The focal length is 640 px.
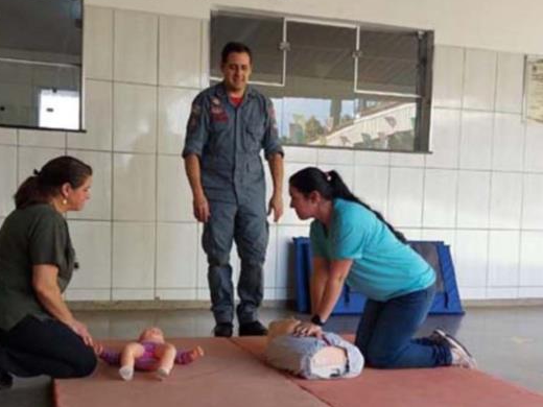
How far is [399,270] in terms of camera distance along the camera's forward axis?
9.44 ft

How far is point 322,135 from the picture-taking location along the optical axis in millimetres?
5256

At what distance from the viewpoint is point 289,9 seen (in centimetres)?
501

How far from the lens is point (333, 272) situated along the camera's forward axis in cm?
271

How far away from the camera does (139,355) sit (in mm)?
2639

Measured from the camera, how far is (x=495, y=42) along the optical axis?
18.2 ft

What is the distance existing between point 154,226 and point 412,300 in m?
2.39

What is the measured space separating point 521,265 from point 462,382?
11.1 feet

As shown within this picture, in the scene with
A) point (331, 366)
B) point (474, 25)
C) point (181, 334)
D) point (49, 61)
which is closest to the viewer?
point (331, 366)

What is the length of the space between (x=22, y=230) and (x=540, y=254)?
474cm

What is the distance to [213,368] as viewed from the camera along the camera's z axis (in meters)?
2.68

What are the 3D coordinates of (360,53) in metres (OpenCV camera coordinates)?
(0.73, -1.23, 5.33)

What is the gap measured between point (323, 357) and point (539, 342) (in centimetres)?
197

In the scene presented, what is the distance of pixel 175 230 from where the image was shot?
15.6 feet

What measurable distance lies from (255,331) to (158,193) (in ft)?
5.17

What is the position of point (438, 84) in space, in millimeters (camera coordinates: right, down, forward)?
(1384, -993, 5425)

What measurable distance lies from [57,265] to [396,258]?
4.74 ft

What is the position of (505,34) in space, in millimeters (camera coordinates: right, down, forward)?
(1995, -1434, 5586)

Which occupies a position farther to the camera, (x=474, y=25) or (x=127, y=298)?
(x=474, y=25)

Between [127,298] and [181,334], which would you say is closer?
[181,334]

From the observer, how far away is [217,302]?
11.8 ft

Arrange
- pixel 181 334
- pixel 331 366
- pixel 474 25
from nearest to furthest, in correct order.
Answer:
pixel 331 366 < pixel 181 334 < pixel 474 25

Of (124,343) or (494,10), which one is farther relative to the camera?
(494,10)
